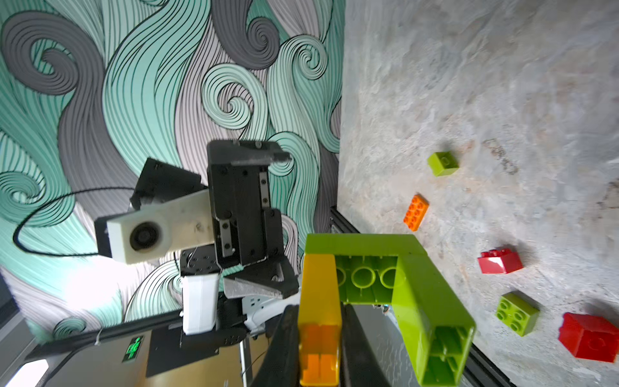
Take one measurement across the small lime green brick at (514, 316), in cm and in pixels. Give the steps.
Physical size: about 3.7 cm
Edges: (508, 326), (525, 301)
Size in pixels = sqrt((525 - 508)^2 + (326 - 301)^2) = 30 px
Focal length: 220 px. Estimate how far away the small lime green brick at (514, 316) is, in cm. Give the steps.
Depth = focal length * physical size / size in pixels = 220 * 3.7 / 30 = 27.1 cm
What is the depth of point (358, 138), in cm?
60.4
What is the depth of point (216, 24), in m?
0.578
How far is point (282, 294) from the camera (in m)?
0.186
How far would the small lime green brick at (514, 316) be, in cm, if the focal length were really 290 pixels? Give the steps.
Depth = focal length * physical size / size in pixels = 290 * 3.7 / 30 = 35.8 cm
